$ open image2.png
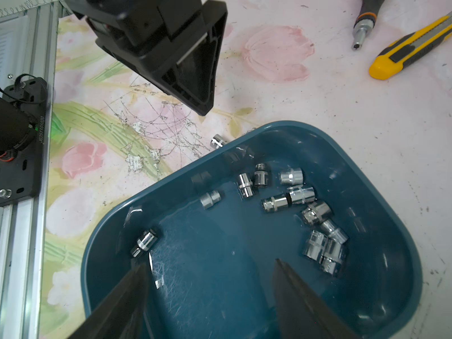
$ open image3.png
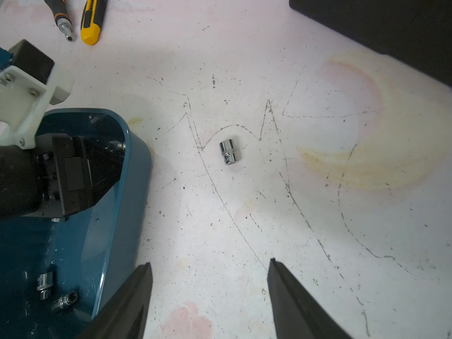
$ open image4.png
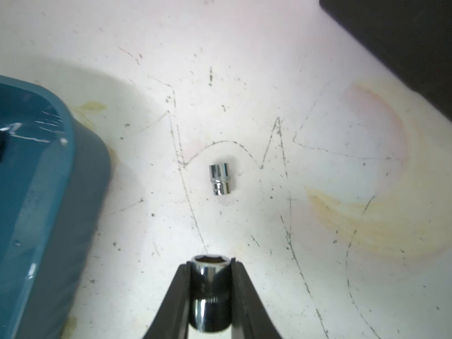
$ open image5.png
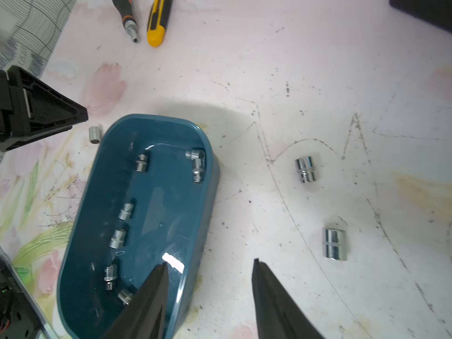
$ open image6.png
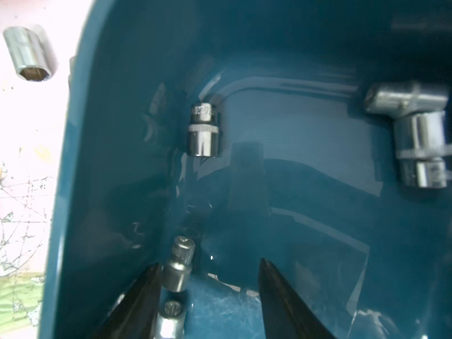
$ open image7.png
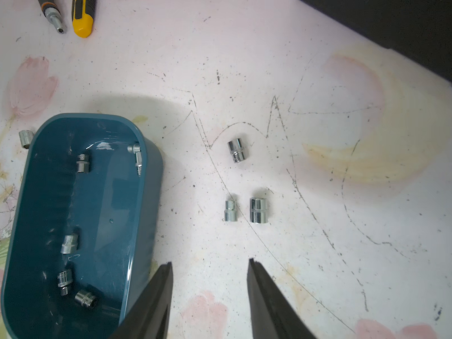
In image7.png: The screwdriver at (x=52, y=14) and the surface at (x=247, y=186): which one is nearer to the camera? surface at (x=247, y=186)
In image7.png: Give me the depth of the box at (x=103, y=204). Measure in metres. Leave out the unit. 0.260
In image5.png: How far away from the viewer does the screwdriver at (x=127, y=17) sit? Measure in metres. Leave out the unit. 0.336
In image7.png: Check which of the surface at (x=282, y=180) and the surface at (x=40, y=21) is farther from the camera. surface at (x=40, y=21)
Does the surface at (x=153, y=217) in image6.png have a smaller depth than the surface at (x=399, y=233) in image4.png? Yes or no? Yes.
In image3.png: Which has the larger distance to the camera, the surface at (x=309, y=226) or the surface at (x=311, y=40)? surface at (x=311, y=40)
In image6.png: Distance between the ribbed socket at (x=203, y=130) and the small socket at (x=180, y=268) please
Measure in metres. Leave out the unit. 0.071
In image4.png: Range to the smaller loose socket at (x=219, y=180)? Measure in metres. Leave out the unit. 0.162
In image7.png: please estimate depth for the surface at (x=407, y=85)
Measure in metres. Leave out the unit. 0.225
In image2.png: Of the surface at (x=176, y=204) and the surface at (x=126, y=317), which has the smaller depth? surface at (x=126, y=317)
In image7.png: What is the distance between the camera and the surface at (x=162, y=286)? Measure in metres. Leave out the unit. 0.076
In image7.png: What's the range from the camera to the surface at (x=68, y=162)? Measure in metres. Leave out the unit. 0.255
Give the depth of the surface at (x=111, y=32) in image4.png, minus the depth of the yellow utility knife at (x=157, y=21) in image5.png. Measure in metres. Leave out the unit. -0.116
